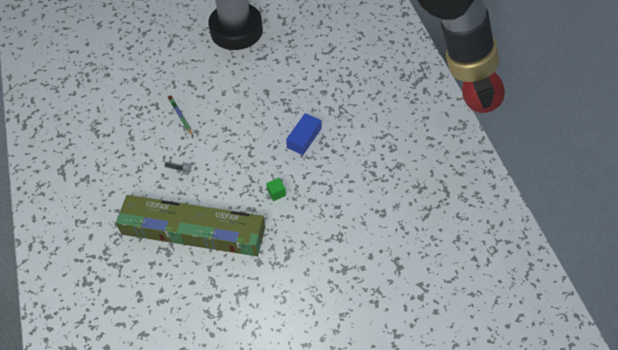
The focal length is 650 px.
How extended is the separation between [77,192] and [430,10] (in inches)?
24.69

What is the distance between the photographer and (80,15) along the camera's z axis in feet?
4.201

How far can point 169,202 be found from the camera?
100.1 cm

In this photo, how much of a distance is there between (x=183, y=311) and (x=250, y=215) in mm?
173

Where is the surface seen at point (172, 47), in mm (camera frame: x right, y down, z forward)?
(-258, -242, 1229)

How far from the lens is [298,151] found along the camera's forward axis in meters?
1.087

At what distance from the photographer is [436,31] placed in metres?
2.385

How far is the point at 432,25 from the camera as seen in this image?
7.873ft

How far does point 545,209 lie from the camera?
1.975 m

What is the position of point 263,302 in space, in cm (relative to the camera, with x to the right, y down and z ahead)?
(-6.7, 18.6, 95.2)

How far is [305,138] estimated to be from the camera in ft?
3.530

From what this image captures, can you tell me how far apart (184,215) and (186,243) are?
1.71 inches

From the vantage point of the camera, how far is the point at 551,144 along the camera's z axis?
82.80 inches

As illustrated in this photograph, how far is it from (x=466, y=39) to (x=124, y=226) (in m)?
0.569

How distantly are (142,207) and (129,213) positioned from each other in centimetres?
2.1

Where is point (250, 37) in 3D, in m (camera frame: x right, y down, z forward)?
(-0.109, -0.255, 1.201)

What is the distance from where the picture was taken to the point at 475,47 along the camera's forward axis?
34.62 inches
